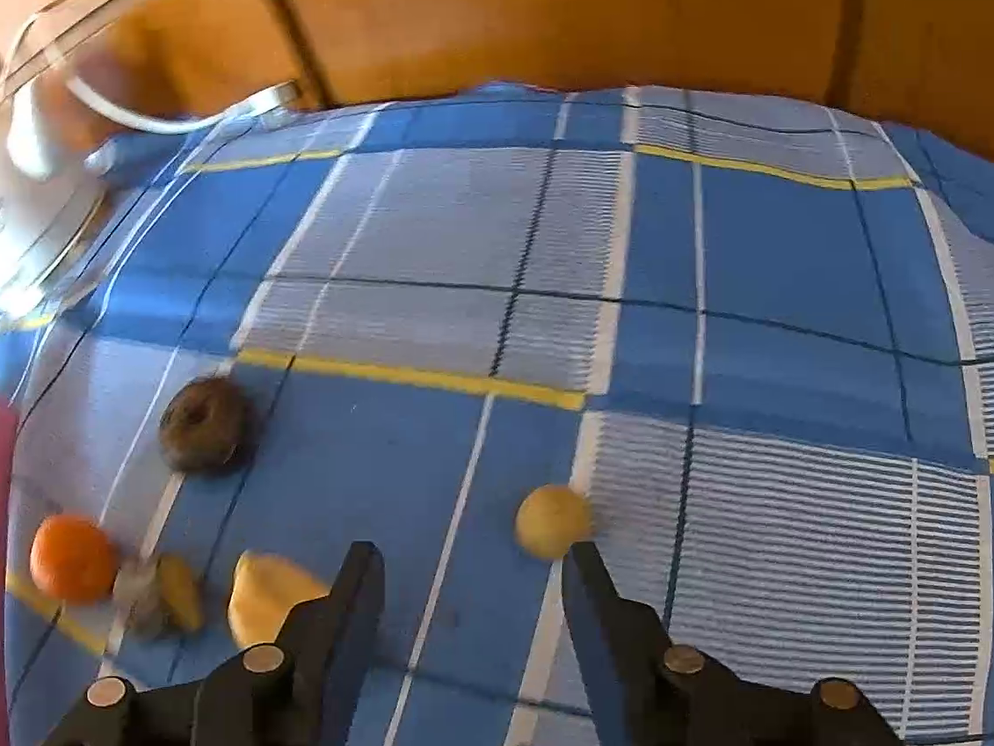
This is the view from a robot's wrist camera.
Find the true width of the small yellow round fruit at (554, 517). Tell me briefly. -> Close to 0.024 metres.
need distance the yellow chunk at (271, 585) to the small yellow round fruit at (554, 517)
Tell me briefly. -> Roughly 0.094 metres in a straight line.
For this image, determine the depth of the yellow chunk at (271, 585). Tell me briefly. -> Maybe 0.162 metres.
